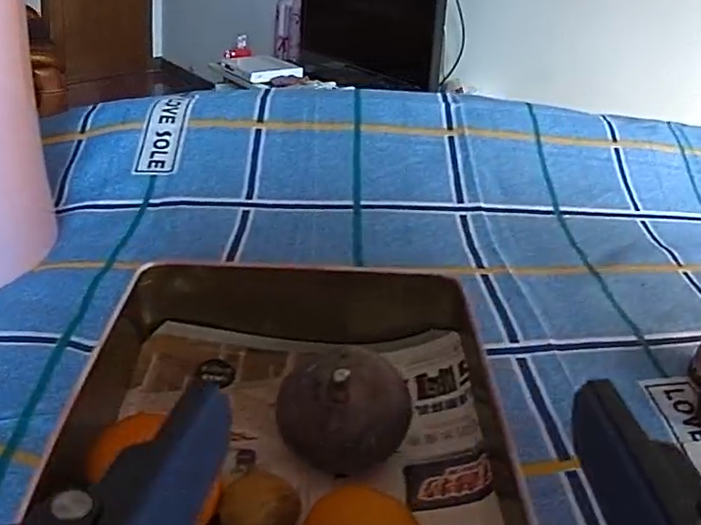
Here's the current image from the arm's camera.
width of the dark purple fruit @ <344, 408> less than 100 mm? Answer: Yes.
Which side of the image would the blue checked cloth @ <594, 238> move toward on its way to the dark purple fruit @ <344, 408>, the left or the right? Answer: Left.
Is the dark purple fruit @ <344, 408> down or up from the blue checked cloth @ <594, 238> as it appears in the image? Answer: Down.
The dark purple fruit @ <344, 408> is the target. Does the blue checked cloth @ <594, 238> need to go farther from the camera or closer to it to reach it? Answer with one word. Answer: Closer.
